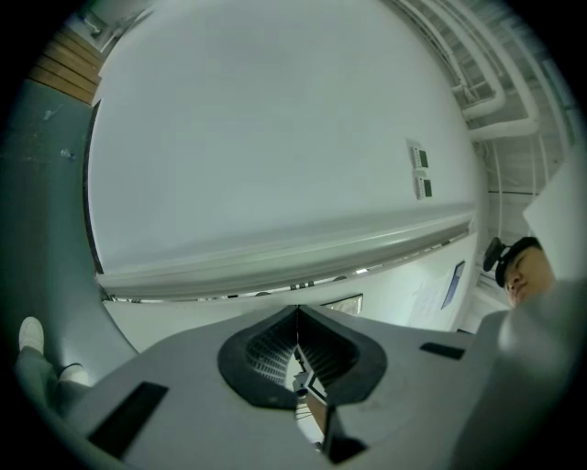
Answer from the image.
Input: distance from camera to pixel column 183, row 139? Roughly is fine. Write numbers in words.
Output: Two hundred seventy-two millimetres
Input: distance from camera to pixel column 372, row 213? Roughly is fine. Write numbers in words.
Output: Three hundred seventy-four millimetres
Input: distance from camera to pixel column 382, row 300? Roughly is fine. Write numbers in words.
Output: Four hundred five millimetres
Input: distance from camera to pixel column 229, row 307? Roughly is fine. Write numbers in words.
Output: Three hundred twenty-five millimetres
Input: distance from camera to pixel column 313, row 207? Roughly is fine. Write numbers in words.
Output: Three hundred fifty millimetres
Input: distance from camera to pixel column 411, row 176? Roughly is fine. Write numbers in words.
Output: Three hundred seventy-five millimetres
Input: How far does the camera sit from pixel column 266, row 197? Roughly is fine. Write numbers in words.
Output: Three hundred thirty-one millimetres
